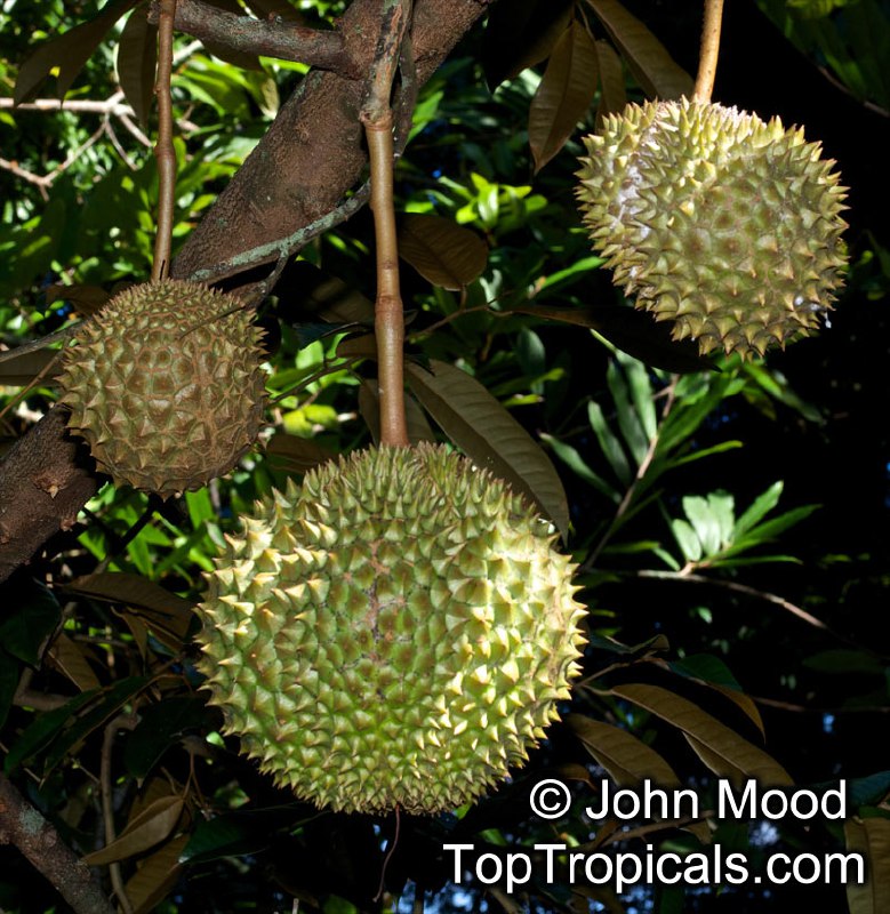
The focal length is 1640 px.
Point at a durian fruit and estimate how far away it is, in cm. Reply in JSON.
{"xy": [391, 632], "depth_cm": 80.1}
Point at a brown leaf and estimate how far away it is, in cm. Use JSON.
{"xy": [630, 335], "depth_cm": 102.5}
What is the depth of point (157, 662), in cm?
131.2
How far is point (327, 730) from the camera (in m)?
0.810
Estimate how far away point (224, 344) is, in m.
0.890
